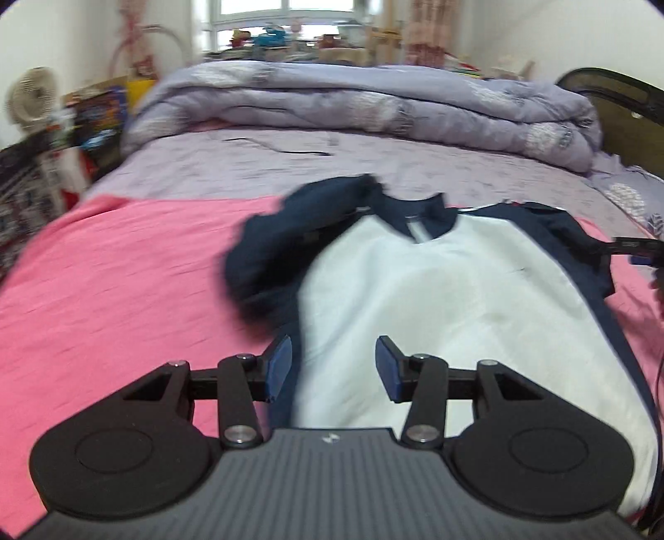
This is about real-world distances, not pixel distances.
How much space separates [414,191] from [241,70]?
696mm

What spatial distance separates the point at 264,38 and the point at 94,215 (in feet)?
8.85

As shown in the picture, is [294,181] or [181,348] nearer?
[181,348]

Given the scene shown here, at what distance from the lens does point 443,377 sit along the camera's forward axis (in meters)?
0.09

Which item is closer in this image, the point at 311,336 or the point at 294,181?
the point at 311,336

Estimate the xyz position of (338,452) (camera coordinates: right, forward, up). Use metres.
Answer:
(0.001, 0.055, -0.037)

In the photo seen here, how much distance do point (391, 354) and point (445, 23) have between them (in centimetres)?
245.8

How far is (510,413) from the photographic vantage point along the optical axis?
6.0cm

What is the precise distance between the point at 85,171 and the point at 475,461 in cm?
188.1

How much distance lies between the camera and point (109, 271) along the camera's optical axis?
1.133ft

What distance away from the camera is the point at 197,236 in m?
0.42

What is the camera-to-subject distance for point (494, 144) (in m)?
0.89

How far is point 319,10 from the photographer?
85.93 inches

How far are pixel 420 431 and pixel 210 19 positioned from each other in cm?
318.8

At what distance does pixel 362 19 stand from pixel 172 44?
5.001ft

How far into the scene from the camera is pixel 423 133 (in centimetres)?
88.6

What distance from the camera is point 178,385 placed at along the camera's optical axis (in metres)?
0.08

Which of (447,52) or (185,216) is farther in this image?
(447,52)

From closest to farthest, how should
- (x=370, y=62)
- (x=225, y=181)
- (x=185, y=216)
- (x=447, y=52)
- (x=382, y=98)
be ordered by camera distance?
(x=185, y=216), (x=225, y=181), (x=382, y=98), (x=370, y=62), (x=447, y=52)

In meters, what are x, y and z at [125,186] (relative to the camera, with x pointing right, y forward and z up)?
(-0.474, 0.575, 0.189)

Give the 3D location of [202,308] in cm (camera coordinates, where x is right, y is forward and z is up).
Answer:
(-13.9, 30.8, -4.0)

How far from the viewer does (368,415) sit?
20.2 centimetres

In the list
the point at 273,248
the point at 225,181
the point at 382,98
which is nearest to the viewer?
the point at 273,248
